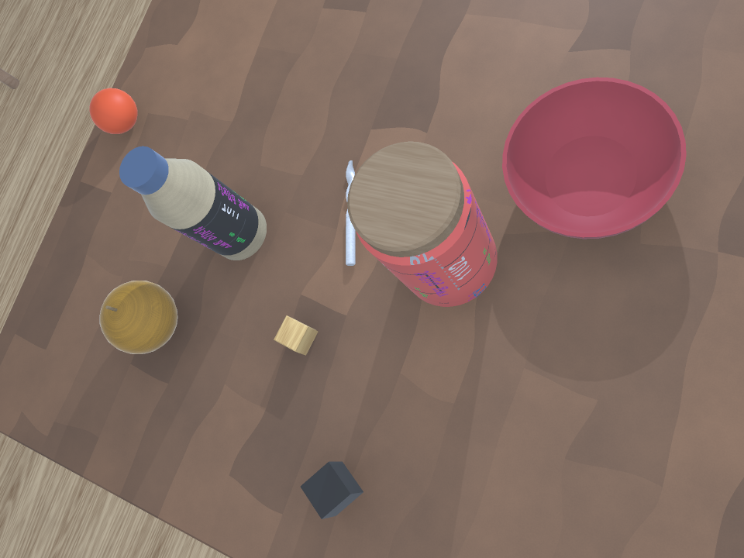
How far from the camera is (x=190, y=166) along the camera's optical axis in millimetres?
455

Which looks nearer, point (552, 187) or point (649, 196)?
point (649, 196)

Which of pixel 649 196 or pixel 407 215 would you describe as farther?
pixel 649 196

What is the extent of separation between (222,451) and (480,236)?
269 millimetres

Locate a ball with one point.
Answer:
(113,111)

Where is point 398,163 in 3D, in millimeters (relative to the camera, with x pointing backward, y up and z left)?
(-364, 67, -15)

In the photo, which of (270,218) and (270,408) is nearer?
(270,408)

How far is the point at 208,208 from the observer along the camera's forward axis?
0.464 meters

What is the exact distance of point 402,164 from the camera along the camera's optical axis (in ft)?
1.191

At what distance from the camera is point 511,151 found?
1.499 feet

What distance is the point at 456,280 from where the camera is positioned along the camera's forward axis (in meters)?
0.411

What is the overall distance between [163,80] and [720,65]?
0.490 m

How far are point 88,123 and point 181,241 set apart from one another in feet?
3.692

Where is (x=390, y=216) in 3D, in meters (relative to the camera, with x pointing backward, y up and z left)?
(-0.357, 0.035, -0.010)

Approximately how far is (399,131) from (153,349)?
0.890ft

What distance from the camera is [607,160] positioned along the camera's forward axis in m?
0.461

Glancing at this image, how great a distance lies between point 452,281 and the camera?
410mm

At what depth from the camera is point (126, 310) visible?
49.9cm
